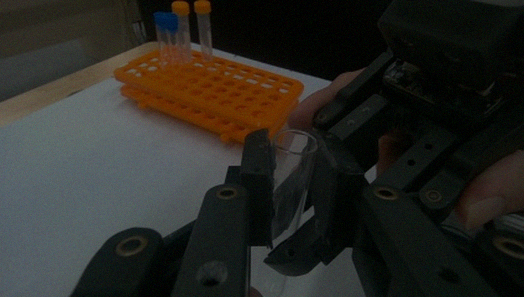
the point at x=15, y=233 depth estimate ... 9.2 in
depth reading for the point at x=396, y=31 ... 4.2 in
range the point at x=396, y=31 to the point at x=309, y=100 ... 2.1 in
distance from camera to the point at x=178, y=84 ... 13.8 in
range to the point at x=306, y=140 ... 4.0 in
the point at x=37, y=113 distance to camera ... 14.3 in
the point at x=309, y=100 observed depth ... 5.8 in
